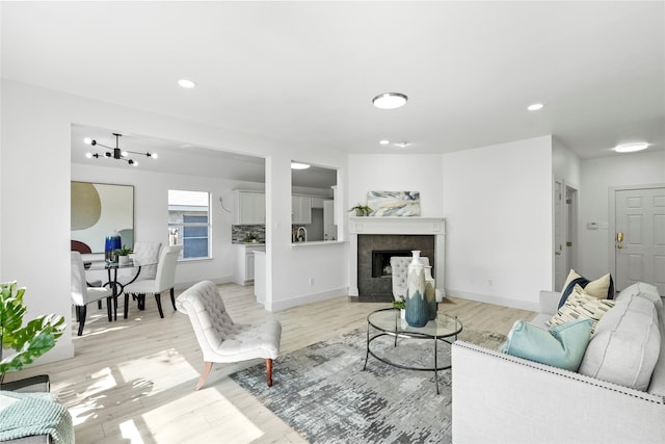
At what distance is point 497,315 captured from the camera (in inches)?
170

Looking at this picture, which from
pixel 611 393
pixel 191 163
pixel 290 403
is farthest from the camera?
pixel 191 163

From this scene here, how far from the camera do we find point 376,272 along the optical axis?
18.6 ft

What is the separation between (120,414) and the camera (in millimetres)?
2100

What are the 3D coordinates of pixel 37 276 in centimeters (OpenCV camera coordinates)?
(-264, 48, 278)

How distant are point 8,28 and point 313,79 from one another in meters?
2.03

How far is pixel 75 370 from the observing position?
8.90ft

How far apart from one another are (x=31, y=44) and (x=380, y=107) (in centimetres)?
280

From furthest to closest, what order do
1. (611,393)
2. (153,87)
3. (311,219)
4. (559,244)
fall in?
(311,219), (559,244), (153,87), (611,393)

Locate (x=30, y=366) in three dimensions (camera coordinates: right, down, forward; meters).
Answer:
(-2.66, 1.27, 2.73)

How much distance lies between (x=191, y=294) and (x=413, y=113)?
2.93 m

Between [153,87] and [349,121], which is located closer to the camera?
[153,87]

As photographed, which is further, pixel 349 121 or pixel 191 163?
pixel 191 163

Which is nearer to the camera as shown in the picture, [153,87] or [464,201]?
[153,87]

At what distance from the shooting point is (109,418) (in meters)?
2.05

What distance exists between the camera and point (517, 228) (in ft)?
15.5

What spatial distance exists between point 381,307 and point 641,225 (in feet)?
16.4

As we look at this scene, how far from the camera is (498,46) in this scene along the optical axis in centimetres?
217

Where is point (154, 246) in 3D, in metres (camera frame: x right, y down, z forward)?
(-2.94, 0.41, 5.12)

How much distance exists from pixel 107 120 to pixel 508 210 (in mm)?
5355

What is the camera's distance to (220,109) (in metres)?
3.40

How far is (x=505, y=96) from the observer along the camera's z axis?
304 cm

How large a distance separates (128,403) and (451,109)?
3949mm
